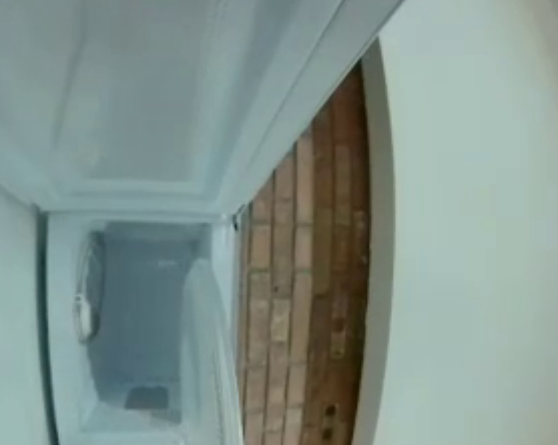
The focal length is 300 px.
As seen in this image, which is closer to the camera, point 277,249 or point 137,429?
point 137,429

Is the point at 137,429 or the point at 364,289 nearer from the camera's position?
the point at 137,429

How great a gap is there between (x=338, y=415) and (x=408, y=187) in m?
0.631

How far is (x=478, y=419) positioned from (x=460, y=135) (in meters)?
0.885

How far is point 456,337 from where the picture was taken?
2.565 feet

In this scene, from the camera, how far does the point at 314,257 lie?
0.813m

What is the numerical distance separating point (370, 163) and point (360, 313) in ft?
1.342

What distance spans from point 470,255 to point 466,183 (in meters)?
0.205

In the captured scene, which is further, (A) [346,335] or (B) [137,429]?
(A) [346,335]

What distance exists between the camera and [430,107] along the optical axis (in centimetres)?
87.0

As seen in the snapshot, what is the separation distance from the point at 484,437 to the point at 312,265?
87.9 centimetres

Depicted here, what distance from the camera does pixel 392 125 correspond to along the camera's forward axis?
0.802 metres

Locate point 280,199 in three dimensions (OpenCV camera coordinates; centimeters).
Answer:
(0.3, -6.0, 80.7)

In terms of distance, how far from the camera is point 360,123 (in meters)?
0.952

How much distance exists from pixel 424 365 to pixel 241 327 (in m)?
0.496

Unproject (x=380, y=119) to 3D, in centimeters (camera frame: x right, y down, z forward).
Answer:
(27.5, -28.4, 85.2)

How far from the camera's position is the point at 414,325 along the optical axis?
72.7 centimetres

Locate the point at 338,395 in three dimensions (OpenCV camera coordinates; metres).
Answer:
(0.182, 0.467, 0.754)

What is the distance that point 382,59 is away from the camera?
0.862 meters

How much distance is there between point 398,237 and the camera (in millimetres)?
743

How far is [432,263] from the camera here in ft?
2.542
